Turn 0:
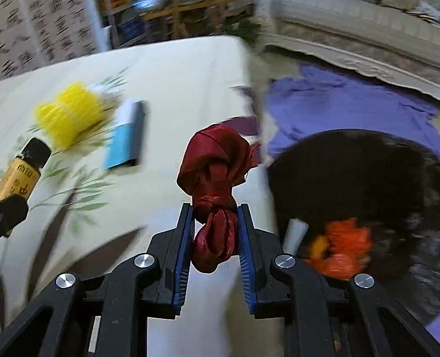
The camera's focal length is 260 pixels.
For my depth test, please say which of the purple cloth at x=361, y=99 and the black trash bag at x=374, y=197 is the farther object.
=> the purple cloth
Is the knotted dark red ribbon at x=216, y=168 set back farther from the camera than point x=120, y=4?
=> no
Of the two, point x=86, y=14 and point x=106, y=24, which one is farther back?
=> point x=106, y=24
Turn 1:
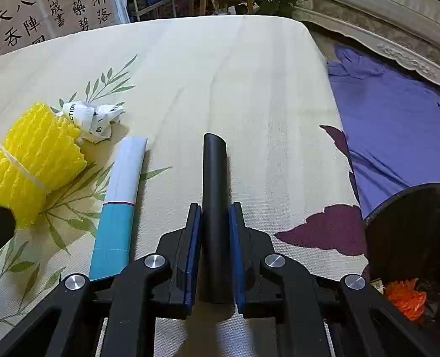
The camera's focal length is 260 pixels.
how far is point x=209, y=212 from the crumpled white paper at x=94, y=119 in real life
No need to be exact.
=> roughly 10 centimetres
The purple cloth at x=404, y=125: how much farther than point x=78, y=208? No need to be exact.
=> roughly 80 centimetres
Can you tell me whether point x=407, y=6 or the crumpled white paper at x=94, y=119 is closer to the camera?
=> the crumpled white paper at x=94, y=119
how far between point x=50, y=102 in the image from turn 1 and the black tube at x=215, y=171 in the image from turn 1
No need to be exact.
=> roughly 19 centimetres
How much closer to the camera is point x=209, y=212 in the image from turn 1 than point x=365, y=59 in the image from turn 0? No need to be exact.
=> 114 centimetres
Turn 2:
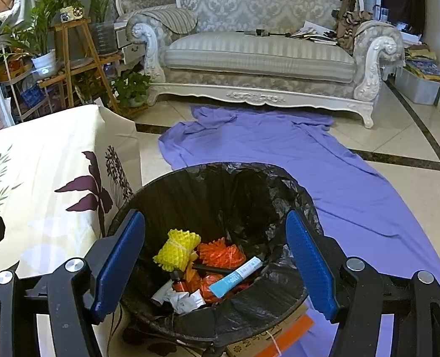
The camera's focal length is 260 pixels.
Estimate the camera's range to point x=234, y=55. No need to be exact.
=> roughly 146 centimetres
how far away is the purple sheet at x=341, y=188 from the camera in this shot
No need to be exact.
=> roughly 112 centimetres
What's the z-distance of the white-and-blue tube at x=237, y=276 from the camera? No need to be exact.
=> roughly 37 centimetres
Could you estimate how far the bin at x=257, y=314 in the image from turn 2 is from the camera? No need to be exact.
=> roughly 24 centimetres
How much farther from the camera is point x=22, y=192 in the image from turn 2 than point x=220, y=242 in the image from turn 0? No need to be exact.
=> 16 centimetres
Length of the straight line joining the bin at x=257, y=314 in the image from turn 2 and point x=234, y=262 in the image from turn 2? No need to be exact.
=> roughly 16 centimetres
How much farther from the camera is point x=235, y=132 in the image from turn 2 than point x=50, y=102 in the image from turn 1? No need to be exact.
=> 130 centimetres
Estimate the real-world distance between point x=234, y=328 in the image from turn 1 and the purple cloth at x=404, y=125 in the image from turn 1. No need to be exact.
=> roughly 121 centimetres
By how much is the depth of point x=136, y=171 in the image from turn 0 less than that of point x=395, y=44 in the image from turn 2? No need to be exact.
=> 94 centimetres
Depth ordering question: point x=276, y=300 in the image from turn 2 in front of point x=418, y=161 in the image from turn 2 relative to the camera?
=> yes
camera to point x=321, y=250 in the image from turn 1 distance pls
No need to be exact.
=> roughly 11 centimetres
